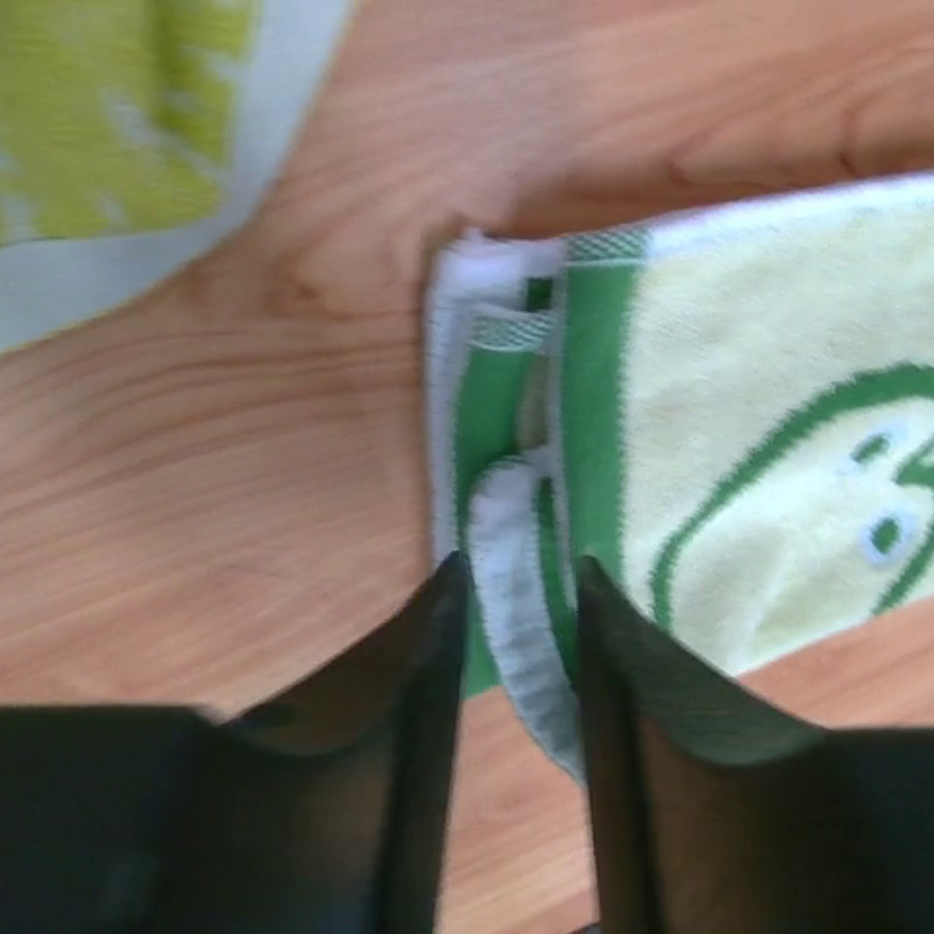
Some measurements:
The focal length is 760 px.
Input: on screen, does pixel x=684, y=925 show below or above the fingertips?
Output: below
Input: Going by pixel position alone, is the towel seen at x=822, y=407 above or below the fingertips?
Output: above
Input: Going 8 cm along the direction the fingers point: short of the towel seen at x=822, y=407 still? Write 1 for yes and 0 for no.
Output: 0
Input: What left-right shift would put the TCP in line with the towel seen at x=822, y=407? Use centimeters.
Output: 6.9 right
